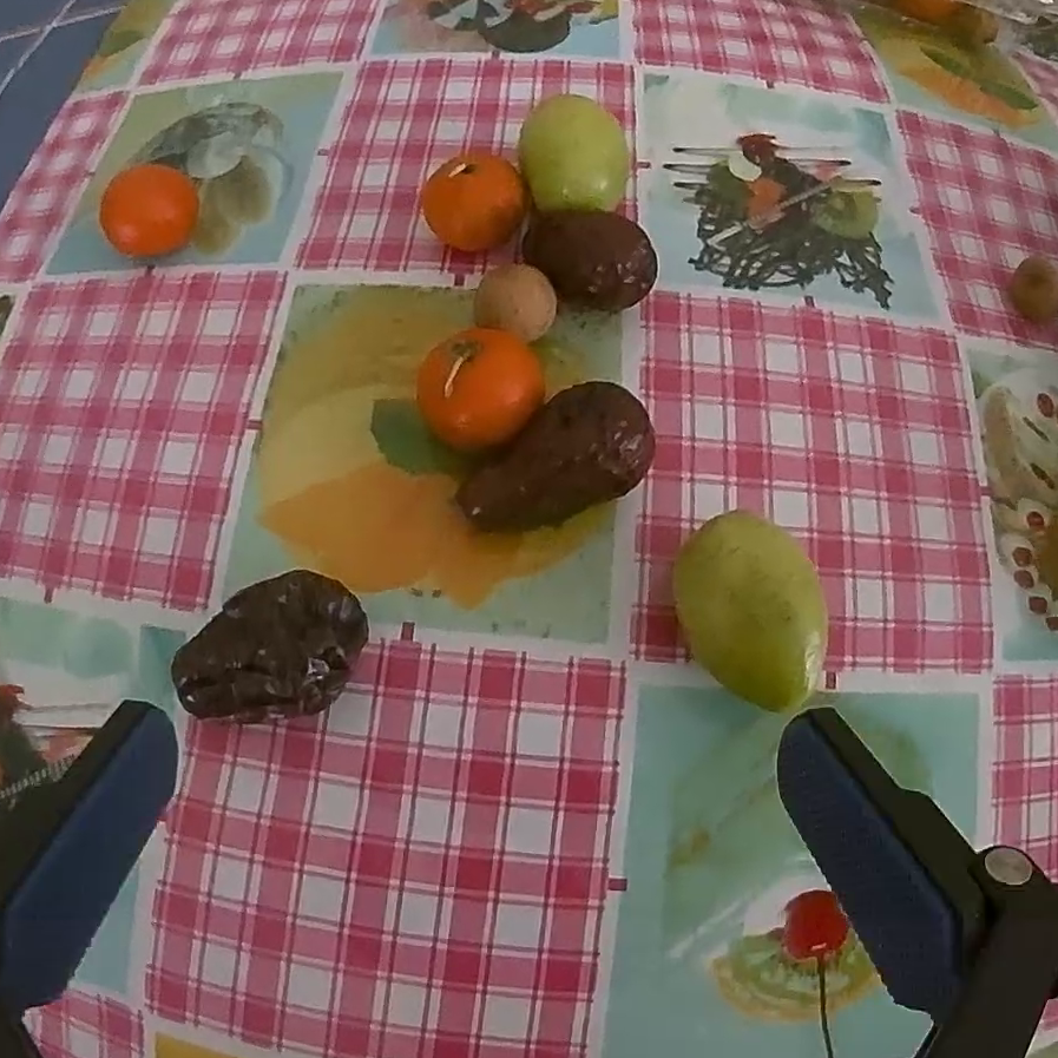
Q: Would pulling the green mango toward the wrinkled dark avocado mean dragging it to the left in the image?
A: yes
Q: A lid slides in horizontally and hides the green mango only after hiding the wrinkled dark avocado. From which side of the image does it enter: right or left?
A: left
